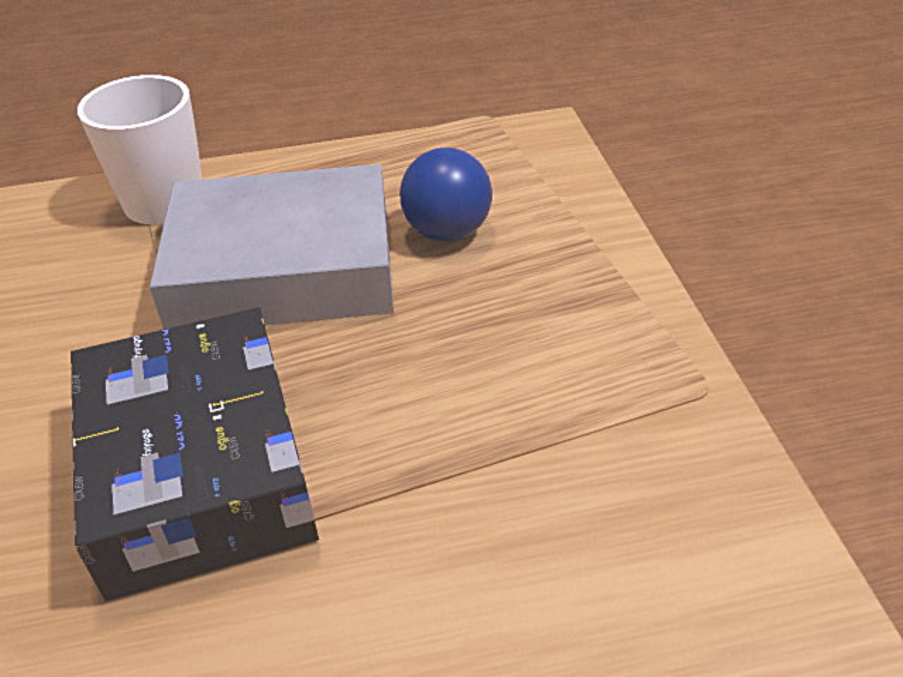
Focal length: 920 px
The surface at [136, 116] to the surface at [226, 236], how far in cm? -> 16.6
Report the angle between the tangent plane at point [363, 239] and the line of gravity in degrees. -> 90
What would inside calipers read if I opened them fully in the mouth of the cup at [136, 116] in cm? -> 7.1
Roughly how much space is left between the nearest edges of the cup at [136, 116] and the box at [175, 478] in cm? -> 17.8
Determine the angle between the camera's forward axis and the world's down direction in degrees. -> 47
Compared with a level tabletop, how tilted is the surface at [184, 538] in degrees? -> 90
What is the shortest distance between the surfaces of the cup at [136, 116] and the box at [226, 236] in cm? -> 1.0
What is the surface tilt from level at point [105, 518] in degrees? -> 0
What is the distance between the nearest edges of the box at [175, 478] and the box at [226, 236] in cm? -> 3.8
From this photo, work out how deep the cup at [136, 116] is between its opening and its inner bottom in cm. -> 7.9
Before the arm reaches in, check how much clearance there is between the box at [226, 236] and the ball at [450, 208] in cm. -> 1.1
